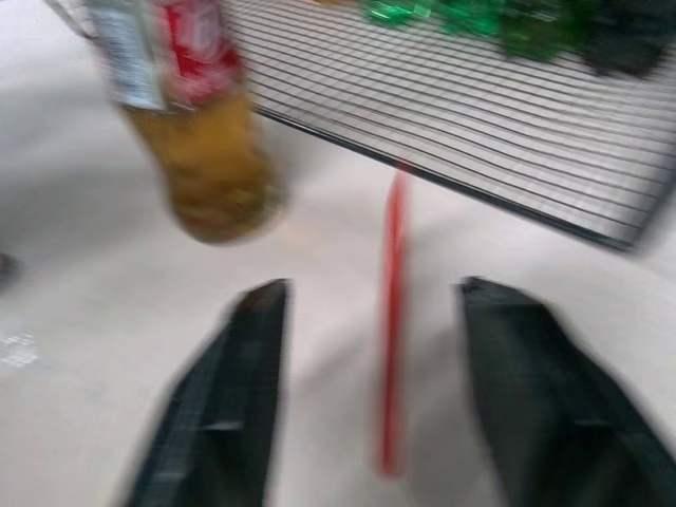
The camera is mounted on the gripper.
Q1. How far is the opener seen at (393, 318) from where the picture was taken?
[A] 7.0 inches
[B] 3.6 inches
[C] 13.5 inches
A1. A

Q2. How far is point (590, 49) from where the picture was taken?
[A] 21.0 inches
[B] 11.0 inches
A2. B

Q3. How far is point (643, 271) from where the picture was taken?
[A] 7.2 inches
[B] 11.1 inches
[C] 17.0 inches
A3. A

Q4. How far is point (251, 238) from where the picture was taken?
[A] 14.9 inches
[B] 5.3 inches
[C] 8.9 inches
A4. C

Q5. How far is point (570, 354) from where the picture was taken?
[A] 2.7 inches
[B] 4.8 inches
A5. A

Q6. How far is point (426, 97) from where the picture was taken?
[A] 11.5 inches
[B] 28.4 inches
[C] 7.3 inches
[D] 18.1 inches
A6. A

